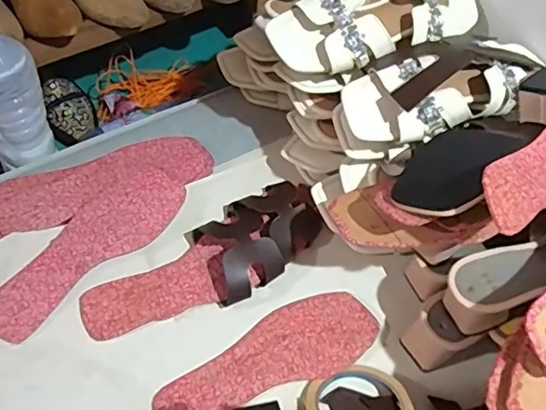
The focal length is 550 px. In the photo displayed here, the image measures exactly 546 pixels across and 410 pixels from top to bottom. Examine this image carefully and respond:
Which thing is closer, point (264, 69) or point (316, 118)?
point (316, 118)

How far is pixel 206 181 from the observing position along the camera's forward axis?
2.229ft

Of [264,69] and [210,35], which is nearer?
[264,69]

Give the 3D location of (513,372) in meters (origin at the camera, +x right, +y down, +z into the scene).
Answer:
(0.191, 0.131, 0.468)

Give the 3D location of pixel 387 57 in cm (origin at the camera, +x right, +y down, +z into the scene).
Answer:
(12.5, -16.2, 59.5)

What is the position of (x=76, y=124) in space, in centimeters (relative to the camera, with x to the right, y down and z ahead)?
(-32.2, -13.3, 88.1)

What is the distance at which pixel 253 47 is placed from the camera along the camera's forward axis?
705 millimetres

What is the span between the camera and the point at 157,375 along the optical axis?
0.57 m

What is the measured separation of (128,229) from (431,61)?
380mm

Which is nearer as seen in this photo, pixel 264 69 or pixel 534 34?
pixel 534 34

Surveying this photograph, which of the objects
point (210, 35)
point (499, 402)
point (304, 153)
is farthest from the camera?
point (210, 35)

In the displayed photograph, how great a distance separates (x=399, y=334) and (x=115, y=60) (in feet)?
2.15

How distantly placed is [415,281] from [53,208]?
423 mm

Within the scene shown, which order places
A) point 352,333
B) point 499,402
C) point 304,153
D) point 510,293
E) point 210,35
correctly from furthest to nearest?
1. point 210,35
2. point 304,153
3. point 352,333
4. point 510,293
5. point 499,402

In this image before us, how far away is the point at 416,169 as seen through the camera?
21.18 inches

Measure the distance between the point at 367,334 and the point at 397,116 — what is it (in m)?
0.23

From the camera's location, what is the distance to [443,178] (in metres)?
0.50

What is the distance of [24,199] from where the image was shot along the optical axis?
62.7 centimetres

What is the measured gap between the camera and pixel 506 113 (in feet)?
1.98

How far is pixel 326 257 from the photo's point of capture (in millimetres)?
676

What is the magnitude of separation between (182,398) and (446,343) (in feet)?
0.87

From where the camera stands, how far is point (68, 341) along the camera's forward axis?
0.57 metres

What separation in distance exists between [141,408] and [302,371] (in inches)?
6.40
